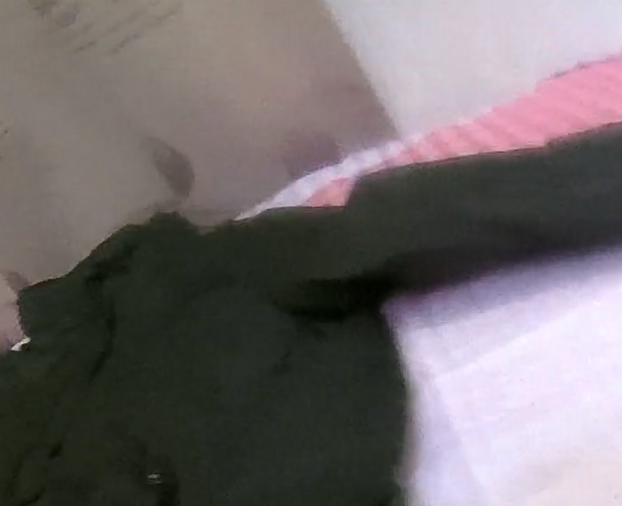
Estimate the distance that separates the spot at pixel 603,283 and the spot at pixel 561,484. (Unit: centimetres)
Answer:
It's about 12.9 cm.
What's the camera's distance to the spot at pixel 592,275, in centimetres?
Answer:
The depth is 32.8 cm.
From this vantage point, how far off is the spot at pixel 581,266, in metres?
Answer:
It's about 0.340 m away.
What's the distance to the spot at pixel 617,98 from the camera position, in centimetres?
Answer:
49.3 cm from the camera.
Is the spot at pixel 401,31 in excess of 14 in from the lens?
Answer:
Yes.
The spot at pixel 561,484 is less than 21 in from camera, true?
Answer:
Yes.
